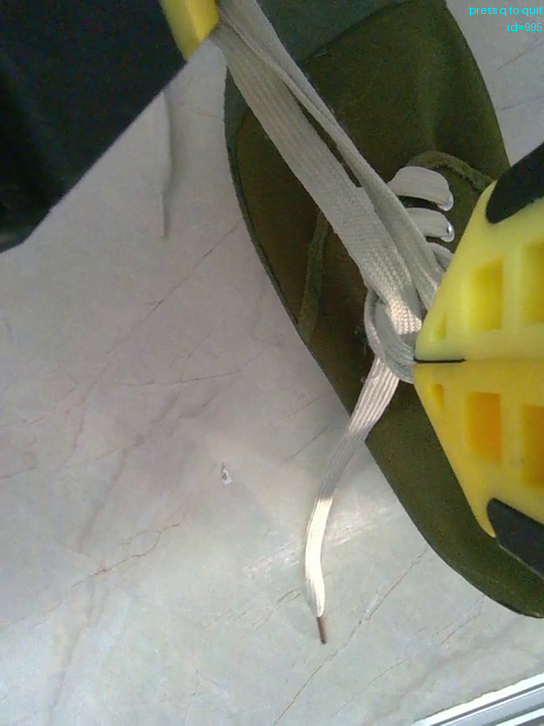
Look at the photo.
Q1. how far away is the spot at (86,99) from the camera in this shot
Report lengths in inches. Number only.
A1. 2.8

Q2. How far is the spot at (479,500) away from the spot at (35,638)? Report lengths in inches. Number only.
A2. 11.1

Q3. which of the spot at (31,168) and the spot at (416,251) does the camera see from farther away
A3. spot at (416,251)

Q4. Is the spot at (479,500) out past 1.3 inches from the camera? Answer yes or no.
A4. yes

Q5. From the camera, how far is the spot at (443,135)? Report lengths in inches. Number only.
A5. 6.1

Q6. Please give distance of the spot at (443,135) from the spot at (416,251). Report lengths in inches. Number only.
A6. 2.2

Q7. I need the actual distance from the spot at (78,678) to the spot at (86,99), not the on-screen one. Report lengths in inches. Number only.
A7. 11.6

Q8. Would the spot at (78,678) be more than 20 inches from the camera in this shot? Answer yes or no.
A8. no

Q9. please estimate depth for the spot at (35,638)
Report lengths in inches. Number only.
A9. 9.9

